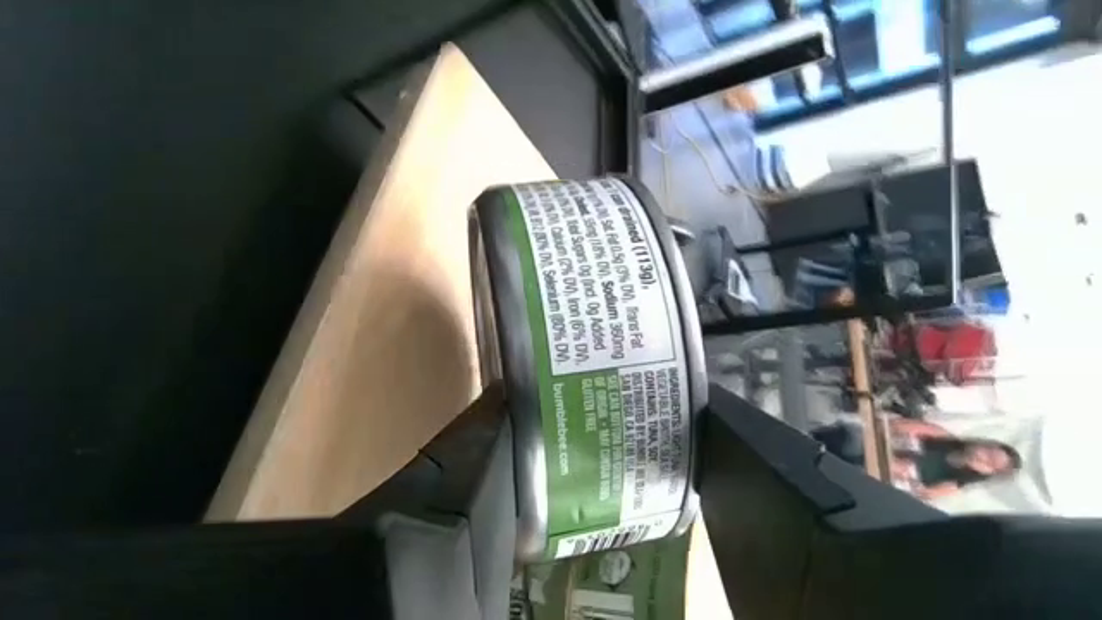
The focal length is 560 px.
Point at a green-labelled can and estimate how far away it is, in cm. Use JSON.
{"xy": [591, 345], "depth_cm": 9.0}
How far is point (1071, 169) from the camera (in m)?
3.21
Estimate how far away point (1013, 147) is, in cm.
334.4
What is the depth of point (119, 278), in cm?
13.9
